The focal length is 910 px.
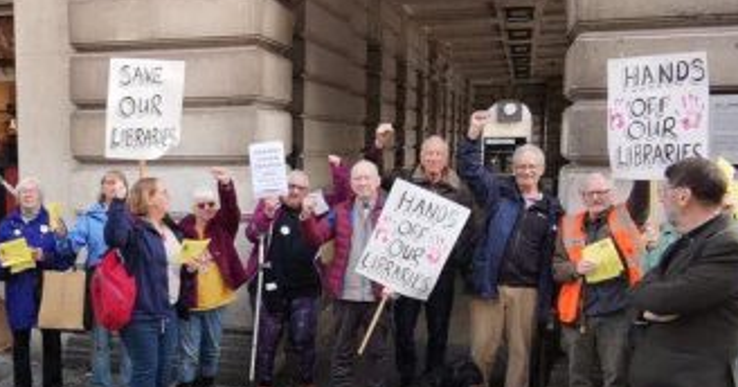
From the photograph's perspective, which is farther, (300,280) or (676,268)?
(300,280)

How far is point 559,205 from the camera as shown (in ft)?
23.1

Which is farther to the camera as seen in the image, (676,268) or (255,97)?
(255,97)

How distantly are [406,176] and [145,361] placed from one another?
2.57 metres

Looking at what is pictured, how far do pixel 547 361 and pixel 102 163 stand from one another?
14.9ft

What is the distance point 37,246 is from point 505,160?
60.0ft

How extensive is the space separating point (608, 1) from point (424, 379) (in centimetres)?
341

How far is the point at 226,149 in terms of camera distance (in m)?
8.53

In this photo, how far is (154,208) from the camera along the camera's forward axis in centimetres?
622

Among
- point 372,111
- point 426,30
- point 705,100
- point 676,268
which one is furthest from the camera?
point 426,30

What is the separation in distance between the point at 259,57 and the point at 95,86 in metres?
1.66

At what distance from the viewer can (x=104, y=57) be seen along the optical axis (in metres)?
8.70

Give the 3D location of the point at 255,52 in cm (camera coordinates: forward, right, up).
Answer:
(848, -107, 130)

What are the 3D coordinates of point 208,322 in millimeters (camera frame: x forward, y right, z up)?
(7032, -1265, -1018)

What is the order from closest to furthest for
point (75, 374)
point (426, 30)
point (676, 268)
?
point (676, 268), point (75, 374), point (426, 30)

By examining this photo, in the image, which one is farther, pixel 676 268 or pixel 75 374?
pixel 75 374

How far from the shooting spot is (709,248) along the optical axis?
4102mm

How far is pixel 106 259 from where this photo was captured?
6.01 m

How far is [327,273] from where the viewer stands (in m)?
7.32

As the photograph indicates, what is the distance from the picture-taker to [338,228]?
23.6 feet

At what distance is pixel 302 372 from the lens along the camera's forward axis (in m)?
7.44

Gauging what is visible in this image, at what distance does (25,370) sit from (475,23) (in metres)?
15.3

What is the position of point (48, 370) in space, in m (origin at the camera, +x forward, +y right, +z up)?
(7.04, -2.60, -1.43)
